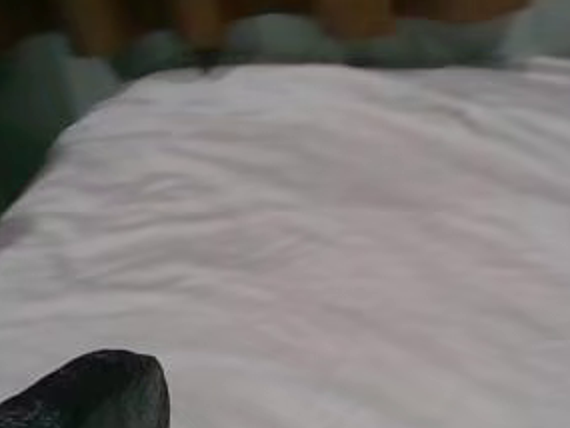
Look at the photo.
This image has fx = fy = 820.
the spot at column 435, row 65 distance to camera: 101.8 cm.
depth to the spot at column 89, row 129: 97.1 cm.
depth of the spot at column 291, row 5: 99.4 cm.
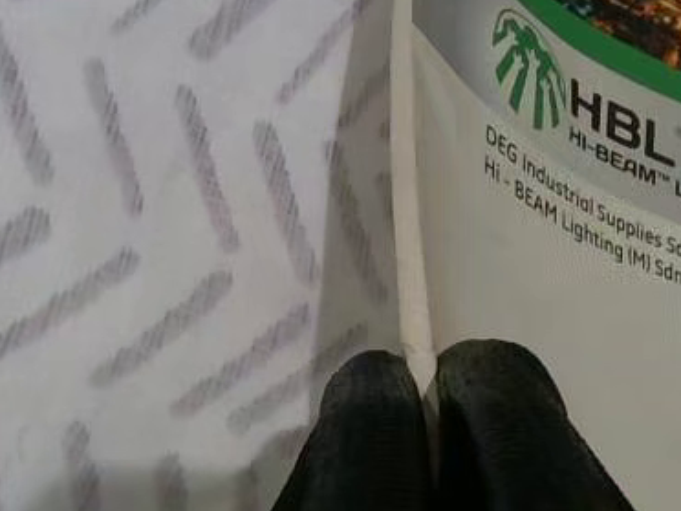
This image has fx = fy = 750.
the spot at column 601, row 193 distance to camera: 14.4 cm.
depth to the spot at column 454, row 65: 15.3 cm.
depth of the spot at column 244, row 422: 13.5 cm.
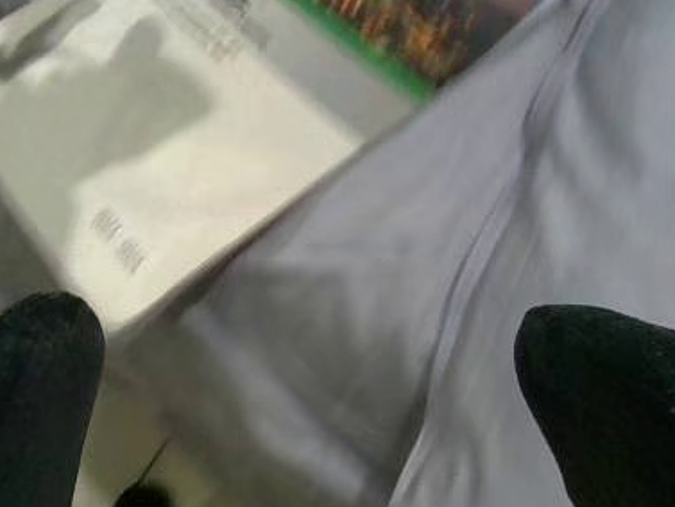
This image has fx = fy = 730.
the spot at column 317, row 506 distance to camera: 36.6 cm.
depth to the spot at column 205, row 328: 33.3 cm.
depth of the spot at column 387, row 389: 31.5 cm.
